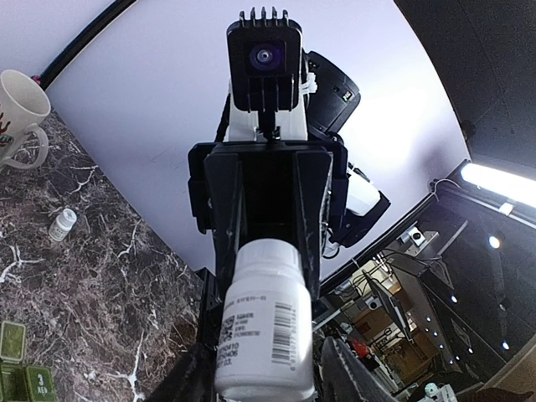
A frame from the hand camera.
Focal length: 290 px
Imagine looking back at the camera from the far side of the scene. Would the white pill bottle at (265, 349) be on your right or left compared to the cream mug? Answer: Left
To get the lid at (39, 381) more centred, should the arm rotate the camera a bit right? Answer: No
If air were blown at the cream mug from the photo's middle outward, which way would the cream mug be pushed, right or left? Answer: Left
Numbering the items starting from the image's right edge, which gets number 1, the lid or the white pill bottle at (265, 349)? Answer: The white pill bottle
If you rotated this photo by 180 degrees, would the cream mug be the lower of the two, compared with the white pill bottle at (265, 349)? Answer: Yes
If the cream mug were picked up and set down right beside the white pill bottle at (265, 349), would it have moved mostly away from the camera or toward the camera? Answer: Toward the camera
